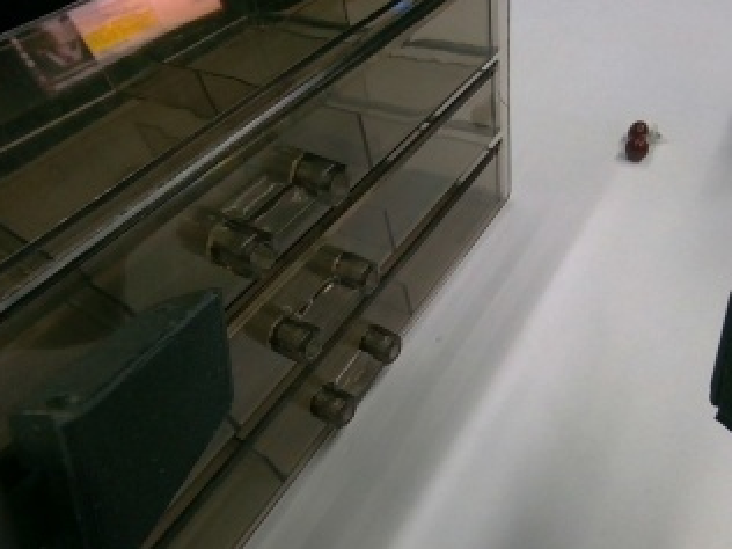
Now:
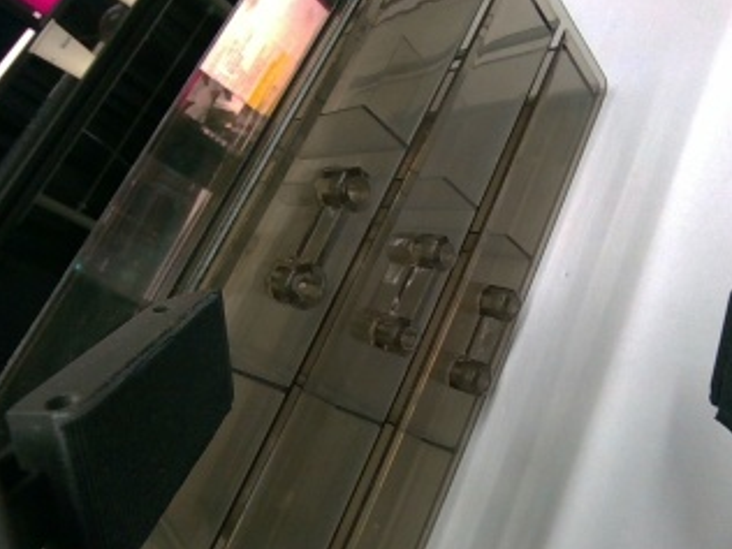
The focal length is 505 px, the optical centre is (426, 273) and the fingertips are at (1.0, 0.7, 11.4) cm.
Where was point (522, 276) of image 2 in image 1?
[399, 328]
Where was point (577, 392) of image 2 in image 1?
[426, 447]
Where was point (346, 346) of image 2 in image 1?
[239, 342]
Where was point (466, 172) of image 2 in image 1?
[398, 216]
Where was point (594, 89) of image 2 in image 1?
[500, 194]
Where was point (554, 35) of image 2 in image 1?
[493, 138]
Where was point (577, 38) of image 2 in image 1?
[506, 149]
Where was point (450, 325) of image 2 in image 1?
[333, 352]
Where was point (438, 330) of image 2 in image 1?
[325, 352]
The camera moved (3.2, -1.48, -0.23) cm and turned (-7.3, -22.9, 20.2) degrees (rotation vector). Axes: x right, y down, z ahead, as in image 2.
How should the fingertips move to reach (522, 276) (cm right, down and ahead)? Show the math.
Same point in image 1: (399, 328)
Lens distortion: small
With the camera's turn undone = (399, 328) rotated by (7.3, 22.9, -20.2) degrees = (614, 234)
Parallax in x = 614 - 522 = 92 px
Pixels from centre = 614 - 426 = 188 px
Depth = (focal length · move right - pixels from centre · move ahead) / parallax = (505 · 3.2 - 188 · (-0.23)) / 92 = (1616 - (-43.24)) / 92 = 1659.24 / 92 = 18.0 cm
Right of the camera = (x - centre x) · depth / focal length = (522 - 426) · 18.0 / 505 = 3.4 cm
Down from the camera = (y - centre y) · depth / focal length = (276 - 273) · 18.0 / 505 = 0.1 cm
Offset = (right, down, depth) - fingertips = (3.4, 0.1, 18.0) - (1.0, 0.7, 11.4) = (2.4, -0.6, 6.6) cm
Between the fingers? no
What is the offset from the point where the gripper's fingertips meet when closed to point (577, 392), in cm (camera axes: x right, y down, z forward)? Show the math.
Same point in image 1: (426, 447)
Lens distortion: small
With the camera's turn undone = (426, 447) rotated by (7.3, 22.9, -20.2) degrees = (687, 344)
Parallax in x = 687 - 577 = 110 px
Pixels from centre = 687 - 426 = 261 px
Depth = (focal length · move right - pixels from centre · move ahead) / parallax = (505 · 3.2 - 261 · (-0.23)) / 110 = (1616 - (-60.03)) / 110 = 1676.03 / 110 = 15.2 cm
Right of the camera = (x - centre x) · depth / focal length = (577 - 426) · 15.2 / 505 = 4.5 cm
Down from the camera = (y - centre y) · depth / focal length = (392 - 273) · 15.2 / 505 = 3.6 cm
Offset = (right, down, depth) - fingertips = (4.5, 3.6, 15.2) - (1.0, 0.7, 11.4) = (3.5, 2.9, 3.8) cm
Between the fingers? no
